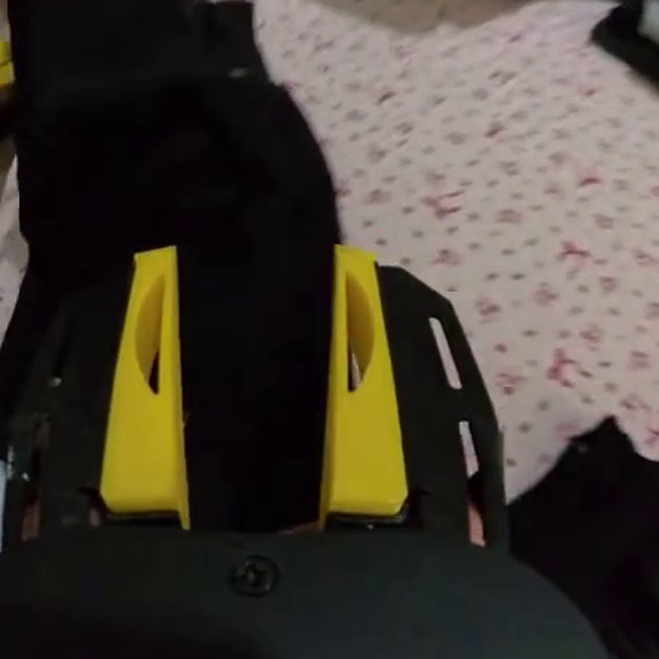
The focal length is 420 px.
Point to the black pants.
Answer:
(155, 125)

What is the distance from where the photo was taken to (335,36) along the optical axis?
1.341ft

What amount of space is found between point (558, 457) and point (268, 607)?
0.27 meters

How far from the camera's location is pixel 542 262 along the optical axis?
302 millimetres

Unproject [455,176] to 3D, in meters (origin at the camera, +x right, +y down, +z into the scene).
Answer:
(0.111, -0.125, 0.333)

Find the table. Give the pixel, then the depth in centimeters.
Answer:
(499, 153), 33.9 centimeters

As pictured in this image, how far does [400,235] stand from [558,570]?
25.9cm

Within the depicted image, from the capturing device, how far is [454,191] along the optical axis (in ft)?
1.08

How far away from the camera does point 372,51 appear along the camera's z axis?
1.298ft

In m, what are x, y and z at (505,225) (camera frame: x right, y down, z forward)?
(0.142, -0.077, 0.315)

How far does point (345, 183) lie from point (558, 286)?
18.9 centimetres

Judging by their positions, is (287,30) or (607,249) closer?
(607,249)

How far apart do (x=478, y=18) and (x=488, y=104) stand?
0.17 m

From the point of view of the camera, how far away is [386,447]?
0.244 feet

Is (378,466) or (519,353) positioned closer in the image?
(378,466)

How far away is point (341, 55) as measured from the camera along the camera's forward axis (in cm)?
39.6

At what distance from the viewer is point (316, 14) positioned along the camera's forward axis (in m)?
0.43

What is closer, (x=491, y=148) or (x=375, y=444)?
(x=375, y=444)

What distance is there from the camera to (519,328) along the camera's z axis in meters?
0.29
